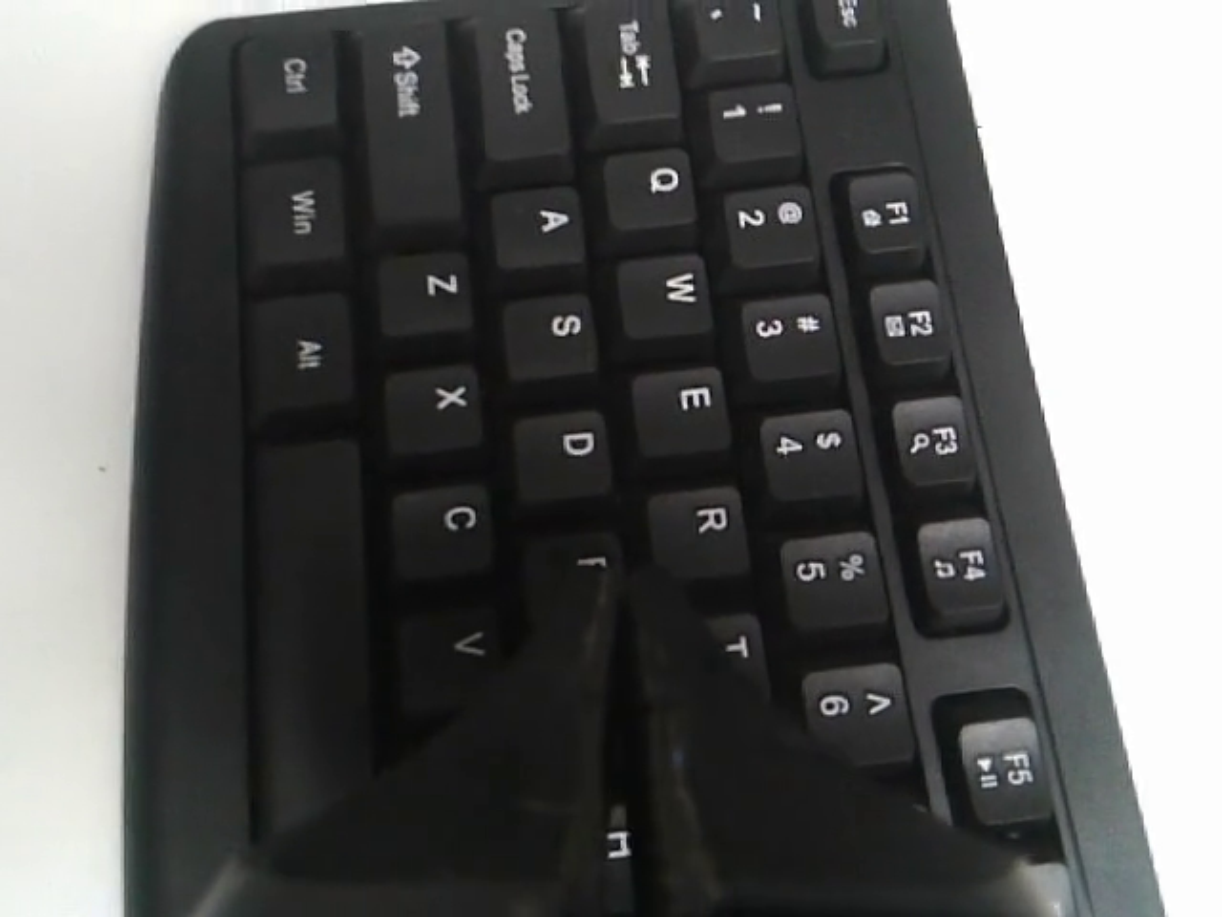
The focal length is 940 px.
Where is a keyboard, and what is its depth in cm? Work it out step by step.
Position in the image: (207, 574)
Edge pixels: (136, 458), (1051, 458)
Span in pixels = 1051 - 136 = 915 px
Actual span ~ 14.4 cm
Distance from the camera = focal length * actual span / span in pixels = 940 * 14.4 / 915 = 14.8 cm
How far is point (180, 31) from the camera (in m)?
0.178
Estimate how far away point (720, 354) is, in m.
0.151
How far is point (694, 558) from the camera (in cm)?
14.1
